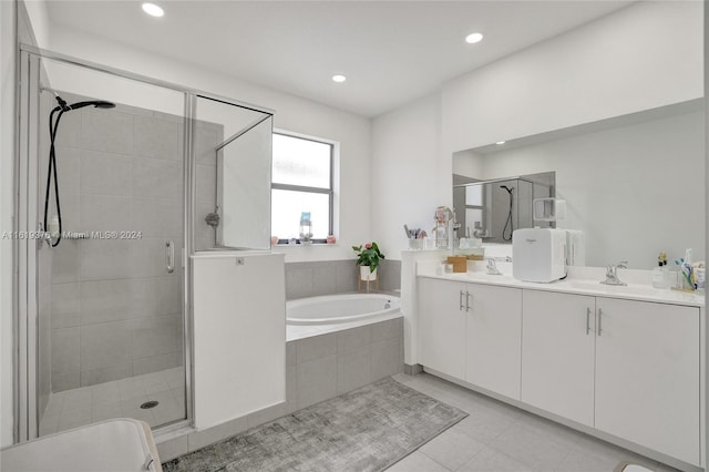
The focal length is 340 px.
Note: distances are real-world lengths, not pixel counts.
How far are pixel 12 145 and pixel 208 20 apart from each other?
1.52 m

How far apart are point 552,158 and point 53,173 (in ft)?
10.4

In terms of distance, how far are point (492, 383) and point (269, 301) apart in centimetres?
166

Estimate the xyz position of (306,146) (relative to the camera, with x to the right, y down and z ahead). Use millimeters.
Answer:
(-539, -998, 3814)

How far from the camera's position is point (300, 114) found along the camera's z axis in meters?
3.62

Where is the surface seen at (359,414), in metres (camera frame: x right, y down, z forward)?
(0.03, 1.19, 2.27)

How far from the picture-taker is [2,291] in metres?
1.33

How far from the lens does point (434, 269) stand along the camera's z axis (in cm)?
301

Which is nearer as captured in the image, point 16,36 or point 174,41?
point 16,36

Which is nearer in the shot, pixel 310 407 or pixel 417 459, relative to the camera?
pixel 417 459

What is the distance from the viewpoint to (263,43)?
2.65 m

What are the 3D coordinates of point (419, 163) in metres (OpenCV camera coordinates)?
(0.70, -0.79, 3.70)

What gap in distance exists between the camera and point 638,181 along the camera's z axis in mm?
2221

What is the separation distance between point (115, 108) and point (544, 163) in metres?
2.91

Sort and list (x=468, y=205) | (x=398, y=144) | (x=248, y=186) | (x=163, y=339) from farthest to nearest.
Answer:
(x=398, y=144), (x=468, y=205), (x=248, y=186), (x=163, y=339)

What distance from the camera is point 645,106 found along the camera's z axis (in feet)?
7.07

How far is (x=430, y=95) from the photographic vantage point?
358cm

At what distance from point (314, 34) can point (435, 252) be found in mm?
2031

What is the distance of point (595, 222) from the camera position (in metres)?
2.40

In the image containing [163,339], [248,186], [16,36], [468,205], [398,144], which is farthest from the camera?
[398,144]

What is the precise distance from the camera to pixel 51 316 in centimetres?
168

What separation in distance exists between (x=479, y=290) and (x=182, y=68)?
10.0 feet
